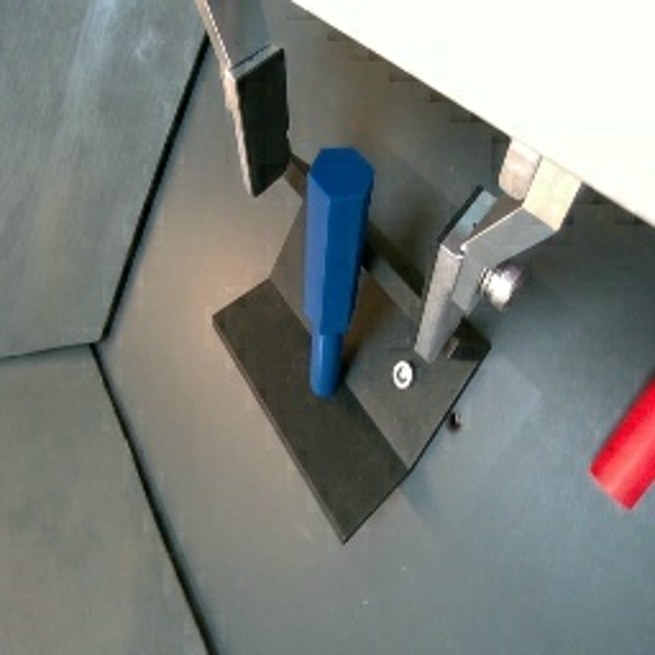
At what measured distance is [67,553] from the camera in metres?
0.30

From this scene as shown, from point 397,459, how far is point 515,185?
12.5 cm

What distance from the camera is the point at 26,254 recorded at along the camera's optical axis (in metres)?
0.35

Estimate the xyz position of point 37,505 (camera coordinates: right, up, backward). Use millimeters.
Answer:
(-225, -106, -314)

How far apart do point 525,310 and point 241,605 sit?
217mm

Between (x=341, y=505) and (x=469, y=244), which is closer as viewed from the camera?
(x=469, y=244)

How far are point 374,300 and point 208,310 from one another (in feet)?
0.46

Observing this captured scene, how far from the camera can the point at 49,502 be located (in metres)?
0.32

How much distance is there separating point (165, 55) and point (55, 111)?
0.10 metres

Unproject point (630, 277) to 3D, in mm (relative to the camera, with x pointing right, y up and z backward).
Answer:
(117, 14, -149)

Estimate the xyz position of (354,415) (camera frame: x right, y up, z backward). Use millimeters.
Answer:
(17, -34, -203)

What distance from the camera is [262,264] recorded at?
0.26 meters

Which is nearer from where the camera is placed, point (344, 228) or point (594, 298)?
point (344, 228)

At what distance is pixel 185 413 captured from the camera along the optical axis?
0.30m

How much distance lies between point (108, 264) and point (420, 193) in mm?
282

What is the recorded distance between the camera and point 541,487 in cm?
16.3

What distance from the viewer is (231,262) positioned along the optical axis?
279 millimetres

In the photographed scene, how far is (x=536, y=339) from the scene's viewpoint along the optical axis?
0.545ft

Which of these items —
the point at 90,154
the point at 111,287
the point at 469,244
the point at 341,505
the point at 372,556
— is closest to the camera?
the point at 469,244

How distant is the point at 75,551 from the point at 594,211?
0.36 metres

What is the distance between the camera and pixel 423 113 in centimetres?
20.0

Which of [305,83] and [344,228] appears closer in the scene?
[344,228]

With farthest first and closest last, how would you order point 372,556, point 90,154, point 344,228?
1. point 90,154
2. point 372,556
3. point 344,228
